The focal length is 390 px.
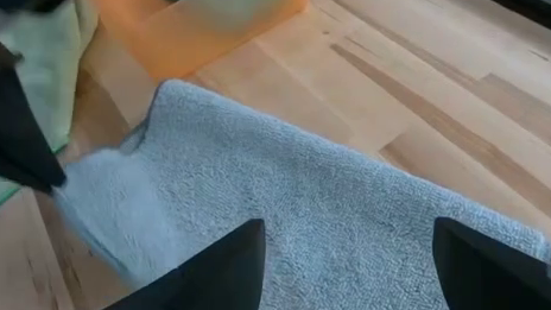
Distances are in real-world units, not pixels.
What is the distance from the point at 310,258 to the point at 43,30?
1.116ft

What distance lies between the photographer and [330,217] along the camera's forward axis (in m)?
0.254

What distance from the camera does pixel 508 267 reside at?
68mm

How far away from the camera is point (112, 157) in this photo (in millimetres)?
305

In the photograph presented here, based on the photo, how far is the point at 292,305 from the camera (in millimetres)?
227

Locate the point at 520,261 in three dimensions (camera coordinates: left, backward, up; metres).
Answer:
(-0.049, -0.071, -0.021)

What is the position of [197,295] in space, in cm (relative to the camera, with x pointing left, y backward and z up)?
(1.3, -6.4, -2.3)

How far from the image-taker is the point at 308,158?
10.63 inches

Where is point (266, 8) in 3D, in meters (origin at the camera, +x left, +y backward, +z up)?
(0.007, -0.363, 0.135)

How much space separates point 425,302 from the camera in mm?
209

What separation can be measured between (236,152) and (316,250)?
9.6 centimetres

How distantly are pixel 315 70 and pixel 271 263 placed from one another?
17.3cm

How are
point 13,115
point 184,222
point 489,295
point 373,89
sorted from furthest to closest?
point 373,89 > point 184,222 > point 13,115 > point 489,295

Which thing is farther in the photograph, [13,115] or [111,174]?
[111,174]

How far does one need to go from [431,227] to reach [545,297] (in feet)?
0.593

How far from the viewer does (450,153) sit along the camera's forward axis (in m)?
0.259

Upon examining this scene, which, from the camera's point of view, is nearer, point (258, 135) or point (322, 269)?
point (322, 269)

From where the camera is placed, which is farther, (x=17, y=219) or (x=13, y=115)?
(x=17, y=219)

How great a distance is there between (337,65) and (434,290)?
0.201m

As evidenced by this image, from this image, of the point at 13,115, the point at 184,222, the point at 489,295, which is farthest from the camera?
the point at 184,222

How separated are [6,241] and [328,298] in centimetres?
24.5

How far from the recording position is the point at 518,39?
0.304 meters

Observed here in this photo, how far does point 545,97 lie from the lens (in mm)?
266
